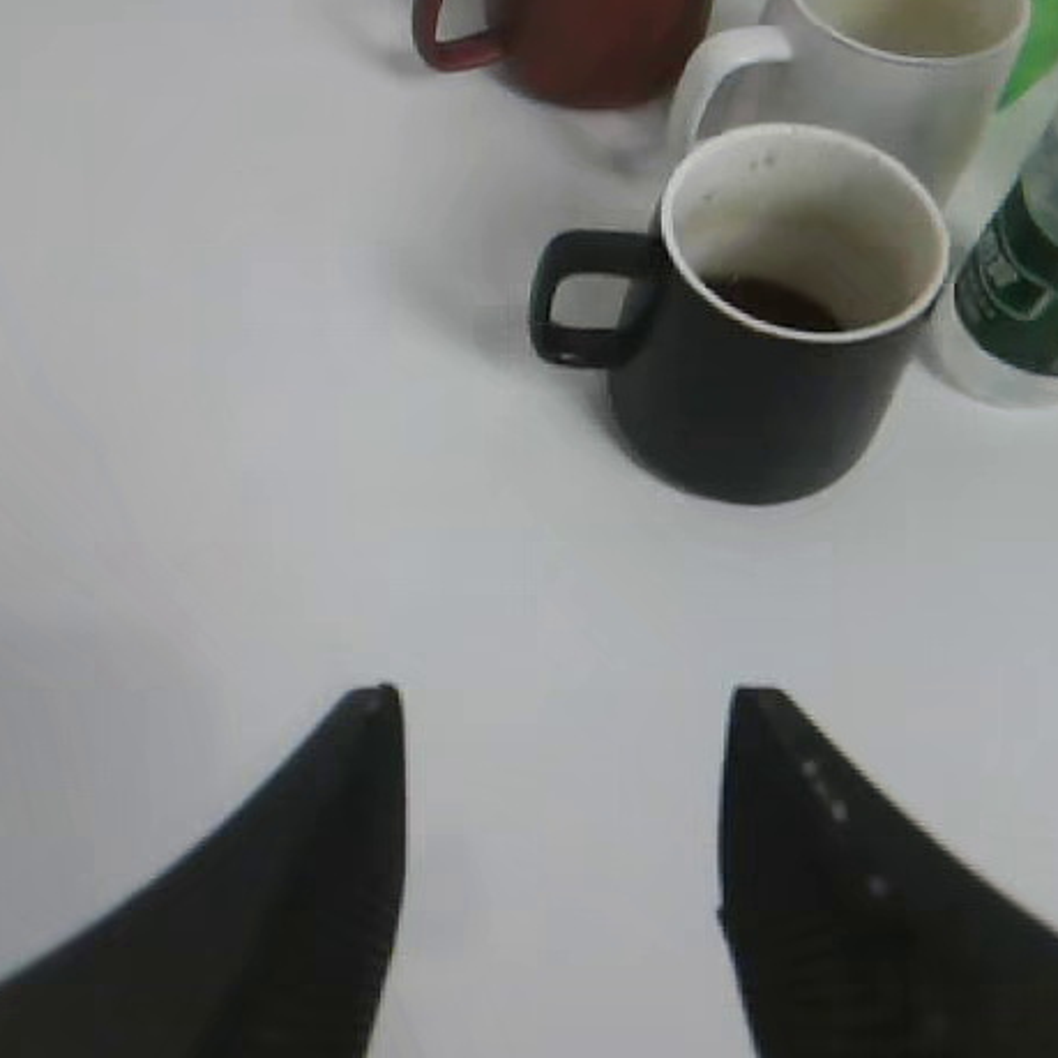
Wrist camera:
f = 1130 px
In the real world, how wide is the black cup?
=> Around 11.4 cm
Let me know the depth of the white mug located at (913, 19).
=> Around 41.2 cm
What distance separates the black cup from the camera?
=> Around 32.7 cm
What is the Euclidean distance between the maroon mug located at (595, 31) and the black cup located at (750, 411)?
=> Around 17.6 cm
